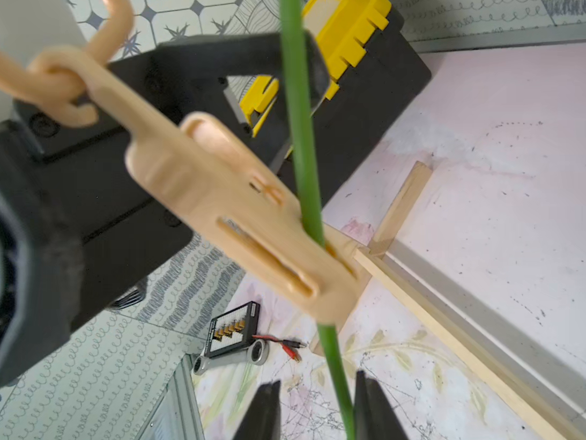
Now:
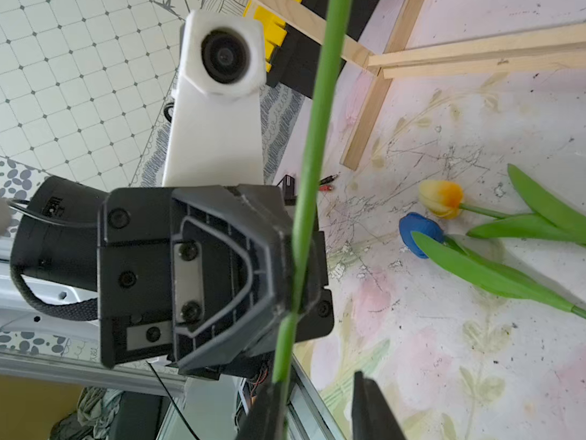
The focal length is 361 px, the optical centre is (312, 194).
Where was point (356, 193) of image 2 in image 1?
[321, 389]
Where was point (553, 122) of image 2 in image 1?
out of view
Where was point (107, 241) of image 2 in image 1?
moved
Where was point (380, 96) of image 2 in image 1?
[359, 283]
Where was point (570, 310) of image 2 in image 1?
out of view
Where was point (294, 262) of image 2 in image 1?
moved
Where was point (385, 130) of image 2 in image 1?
[362, 330]
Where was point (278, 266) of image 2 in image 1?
moved
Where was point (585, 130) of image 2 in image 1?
out of view
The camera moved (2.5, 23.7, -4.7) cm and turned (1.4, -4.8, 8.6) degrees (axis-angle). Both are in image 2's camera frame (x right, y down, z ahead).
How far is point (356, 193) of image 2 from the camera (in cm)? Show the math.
Match in image 1: (321, 389)
Lens distortion: small, but non-square pixels can throw off triangulation
Depth ≈ 49.5 cm
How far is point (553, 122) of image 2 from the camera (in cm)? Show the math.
Match in image 1: out of view, so can't triangulate
Depth ≈ 29.0 cm
